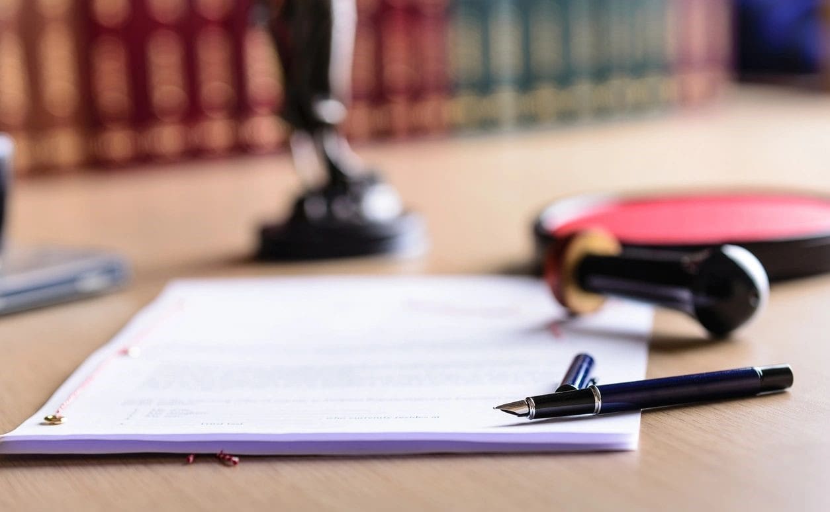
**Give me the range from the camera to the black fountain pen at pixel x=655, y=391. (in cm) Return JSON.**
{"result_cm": 64.1}

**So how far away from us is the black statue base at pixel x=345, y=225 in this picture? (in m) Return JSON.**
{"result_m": 0.980}

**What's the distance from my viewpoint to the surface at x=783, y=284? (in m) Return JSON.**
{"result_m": 0.832}

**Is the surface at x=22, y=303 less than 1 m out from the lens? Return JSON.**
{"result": true}

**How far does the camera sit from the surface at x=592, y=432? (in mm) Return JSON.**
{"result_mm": 615}

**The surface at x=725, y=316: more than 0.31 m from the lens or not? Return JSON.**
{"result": true}

